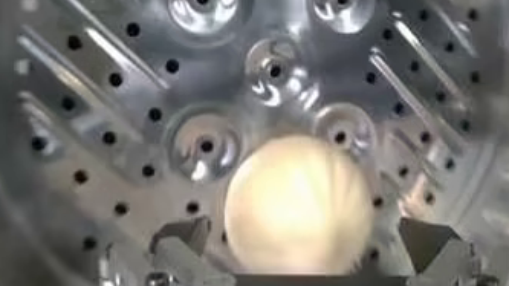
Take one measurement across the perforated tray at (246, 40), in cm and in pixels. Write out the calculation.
Real size ≈ 24.0 cm
Edge pixels: (20, 25), (495, 40)
Size in the image = √((495 - 20)² + (40 - 25)²) = 475 px
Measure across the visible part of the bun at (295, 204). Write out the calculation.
Real size ≈ 7.2 cm
Edge pixels: (225, 204), (373, 204)
Size in the image = 373 - 225 = 148 px
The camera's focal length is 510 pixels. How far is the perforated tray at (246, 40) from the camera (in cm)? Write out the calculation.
Depth = focal length × real size / size in the image = 510 × 24.0 / 475 = 25.8 cm
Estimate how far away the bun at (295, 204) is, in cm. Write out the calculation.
Depth = focal length × real size / size in the image = 510 × 7.2 / 148 = 24.8 cm
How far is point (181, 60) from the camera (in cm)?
24.3
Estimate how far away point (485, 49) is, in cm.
28.2
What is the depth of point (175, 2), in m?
0.238
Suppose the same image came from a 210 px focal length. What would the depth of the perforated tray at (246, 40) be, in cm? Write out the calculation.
Depth = focal length × real size / size in the image = 210 × 24.0 / 475 = 10.6 cm
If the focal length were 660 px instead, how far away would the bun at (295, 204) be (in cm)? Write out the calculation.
Depth = focal length × real size / size in the image = 660 × 7.2 / 148 = 32.1 cm
